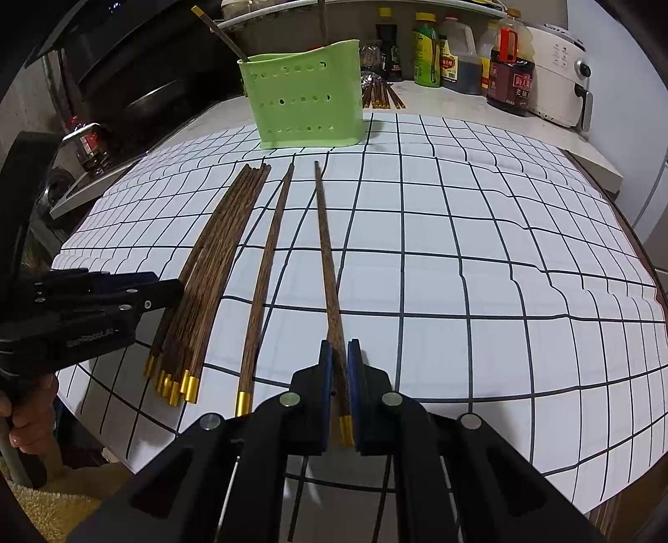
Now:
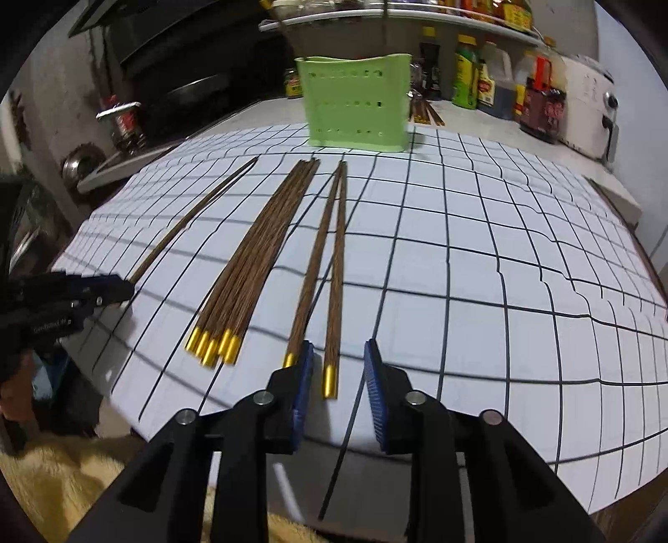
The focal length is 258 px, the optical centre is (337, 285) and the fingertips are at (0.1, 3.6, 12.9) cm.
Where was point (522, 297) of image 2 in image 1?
[487, 303]
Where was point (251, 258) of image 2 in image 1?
[202, 288]
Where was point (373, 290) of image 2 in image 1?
[322, 313]
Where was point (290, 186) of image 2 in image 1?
[239, 200]
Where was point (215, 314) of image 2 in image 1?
[174, 351]
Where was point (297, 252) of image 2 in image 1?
[245, 277]
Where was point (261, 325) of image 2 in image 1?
[215, 361]
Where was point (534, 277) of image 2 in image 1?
[502, 276]
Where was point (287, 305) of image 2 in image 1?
[237, 338]
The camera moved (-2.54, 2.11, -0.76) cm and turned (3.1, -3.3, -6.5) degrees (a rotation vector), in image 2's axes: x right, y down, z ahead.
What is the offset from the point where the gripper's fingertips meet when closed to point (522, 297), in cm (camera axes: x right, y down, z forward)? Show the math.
Same point in image 1: (487, 303)
Lens distortion: large, but it has little effect on this depth
Corrected for the turn = (487, 303) rotated by (-3.1, 3.3, 6.5) degrees = (505, 336)
Parallax in y = 336 - 297 = 39 px
Pixels from centre = 336 - 285 = 51 px
Depth = (focal length · move down - pixels from centre · move ahead) / parallax = (258 · 2.11 - 51 · (-0.76)) / 39 = (544.38 - (-38.76)) / 39 = 583.14 / 39 = 15.0 cm
Right of the camera ≈ 13.3 cm
Down from the camera ≈ 0.9 cm
Offset = (right, down, depth) - fingertips = (13.3, 0.9, 15.0) - (0.1, 3.6, 12.9) = (13.2, -2.7, 2.1) cm
Would closing now pinch that exact spot? no
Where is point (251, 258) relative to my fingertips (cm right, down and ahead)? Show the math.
Same point in image 1: (202, 288)
Lens distortion: too large to triangulate
Depth ≈ 18.0 cm
Right of the camera ≈ -6.3 cm
Down from the camera ≈ -2.0 cm
Offset = (right, down, depth) - fingertips = (-6.3, -2.0, 18.0) - (0.1, 3.6, 12.9) = (-6.4, -5.6, 5.1) cm
Would closing now pinch that exact spot? no
